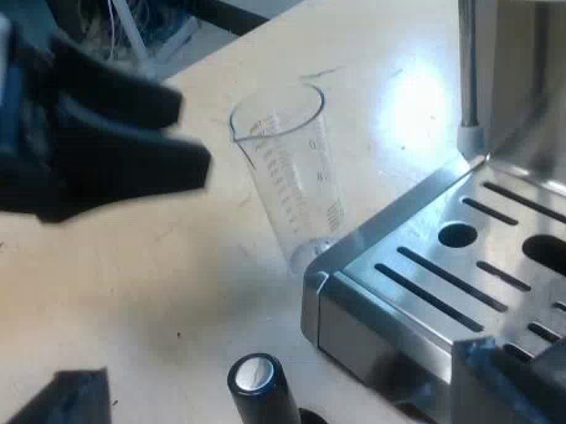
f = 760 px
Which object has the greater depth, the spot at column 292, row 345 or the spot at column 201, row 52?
spot at column 201, row 52
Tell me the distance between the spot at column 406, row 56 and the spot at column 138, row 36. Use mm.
1902
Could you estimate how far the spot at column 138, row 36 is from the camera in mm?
2414
